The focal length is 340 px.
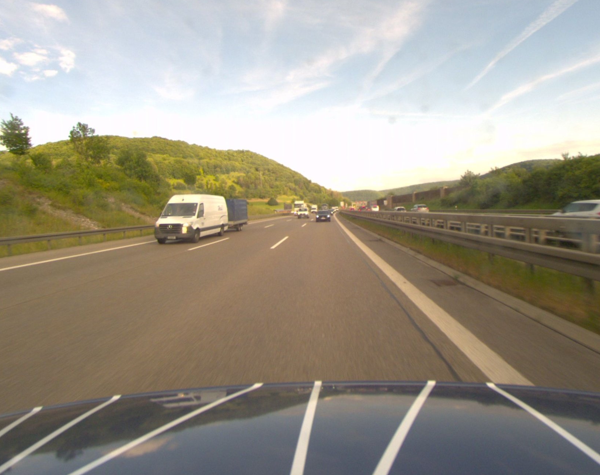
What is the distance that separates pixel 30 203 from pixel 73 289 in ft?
67.5

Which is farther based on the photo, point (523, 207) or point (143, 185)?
point (143, 185)

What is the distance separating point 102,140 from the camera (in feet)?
217

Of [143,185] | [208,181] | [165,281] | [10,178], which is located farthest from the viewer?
[208,181]

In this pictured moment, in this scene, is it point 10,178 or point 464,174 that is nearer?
point 10,178

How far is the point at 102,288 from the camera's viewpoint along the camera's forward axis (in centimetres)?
814

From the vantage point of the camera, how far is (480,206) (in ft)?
160

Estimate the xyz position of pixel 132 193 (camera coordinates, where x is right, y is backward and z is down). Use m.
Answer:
(-20.55, -42.65, -5.60)

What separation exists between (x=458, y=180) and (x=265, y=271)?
75008 millimetres

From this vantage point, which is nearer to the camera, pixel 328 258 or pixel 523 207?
pixel 328 258

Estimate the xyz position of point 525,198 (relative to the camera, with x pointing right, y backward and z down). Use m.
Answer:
(28.85, -40.69, -4.98)

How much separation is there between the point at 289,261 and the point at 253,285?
3296 mm

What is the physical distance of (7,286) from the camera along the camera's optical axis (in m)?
8.66

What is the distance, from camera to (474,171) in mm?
71135

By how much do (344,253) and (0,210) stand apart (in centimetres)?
2155

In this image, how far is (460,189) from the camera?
7009cm

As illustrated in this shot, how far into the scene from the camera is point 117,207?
110ft

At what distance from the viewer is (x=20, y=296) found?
301 inches

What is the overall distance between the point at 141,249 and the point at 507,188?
154ft

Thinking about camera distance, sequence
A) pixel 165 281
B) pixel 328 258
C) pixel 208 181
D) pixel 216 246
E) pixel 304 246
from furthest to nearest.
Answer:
pixel 208 181 > pixel 216 246 > pixel 304 246 > pixel 328 258 > pixel 165 281

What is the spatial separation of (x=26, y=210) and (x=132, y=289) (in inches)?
823

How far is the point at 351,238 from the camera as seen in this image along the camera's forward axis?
58.7 ft

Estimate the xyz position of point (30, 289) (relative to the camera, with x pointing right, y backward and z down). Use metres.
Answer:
(-6.21, -8.29, 1.17)
